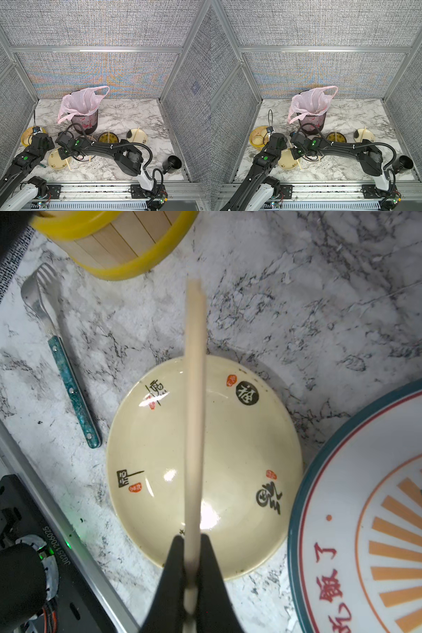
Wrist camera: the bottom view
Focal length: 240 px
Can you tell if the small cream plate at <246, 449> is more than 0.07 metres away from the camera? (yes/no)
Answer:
Yes.
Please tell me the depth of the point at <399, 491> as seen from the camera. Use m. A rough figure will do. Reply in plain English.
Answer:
The point at <399, 491> lies at roughly 0.14 metres from the camera.
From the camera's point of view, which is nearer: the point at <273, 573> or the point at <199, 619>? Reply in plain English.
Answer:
Between the point at <273, 573> and the point at <199, 619>, the lens is nearest to the point at <199, 619>.
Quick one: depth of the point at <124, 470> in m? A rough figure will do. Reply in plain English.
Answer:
Measured from the camera, the point at <124, 470> is 0.20 metres away.
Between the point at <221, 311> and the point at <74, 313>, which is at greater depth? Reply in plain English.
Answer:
For the point at <221, 311> versus the point at <74, 313>, the deeper object is the point at <74, 313>.
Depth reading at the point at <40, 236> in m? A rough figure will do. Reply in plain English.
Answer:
The z-distance from the camera to the point at <40, 236> is 0.25 metres.
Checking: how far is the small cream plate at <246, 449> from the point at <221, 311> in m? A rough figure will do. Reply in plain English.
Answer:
The small cream plate at <246, 449> and the point at <221, 311> sit about 0.10 metres from each other.
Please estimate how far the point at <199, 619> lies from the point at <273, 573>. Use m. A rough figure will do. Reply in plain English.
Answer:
The point at <199, 619> and the point at <273, 573> sit about 0.12 metres from each other.
